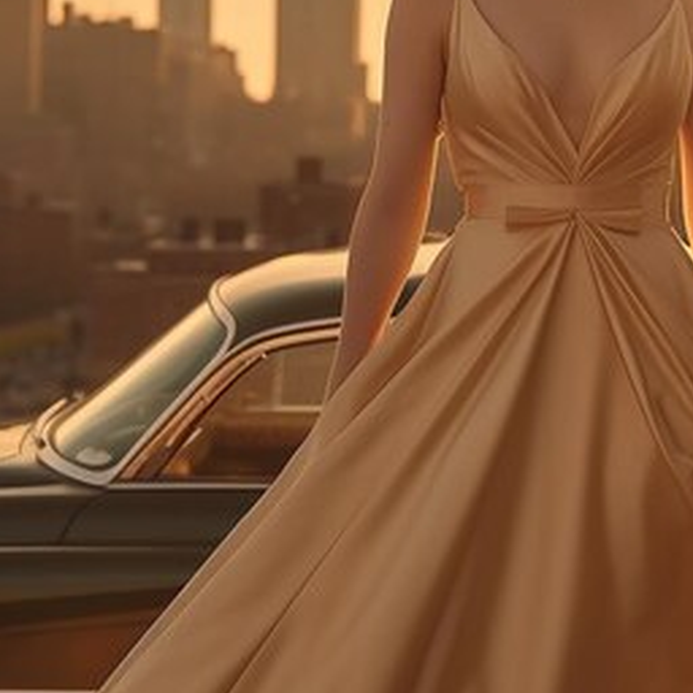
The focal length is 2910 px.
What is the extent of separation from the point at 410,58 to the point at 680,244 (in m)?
0.47

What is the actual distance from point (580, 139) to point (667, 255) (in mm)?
207

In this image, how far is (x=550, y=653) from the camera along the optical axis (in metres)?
3.85

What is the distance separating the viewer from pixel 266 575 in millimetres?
3938

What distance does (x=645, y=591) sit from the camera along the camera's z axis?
393 centimetres

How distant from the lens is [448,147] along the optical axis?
13.7 ft

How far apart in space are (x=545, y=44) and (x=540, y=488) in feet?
2.01

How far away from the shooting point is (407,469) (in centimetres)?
397

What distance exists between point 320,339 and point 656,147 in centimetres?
185

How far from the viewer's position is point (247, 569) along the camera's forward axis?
3945 millimetres

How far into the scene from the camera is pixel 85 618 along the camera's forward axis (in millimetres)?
5767

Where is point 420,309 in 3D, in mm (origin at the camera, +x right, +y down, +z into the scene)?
(104, -51, 4061)

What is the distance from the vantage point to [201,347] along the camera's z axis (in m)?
5.86

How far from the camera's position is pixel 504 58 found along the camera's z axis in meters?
3.98

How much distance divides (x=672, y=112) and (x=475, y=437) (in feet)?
1.76

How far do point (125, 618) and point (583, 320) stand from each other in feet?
6.59

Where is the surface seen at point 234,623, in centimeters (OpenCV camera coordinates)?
(-15, 37, 392)

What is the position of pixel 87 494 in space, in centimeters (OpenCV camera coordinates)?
(-52, 30, 587)
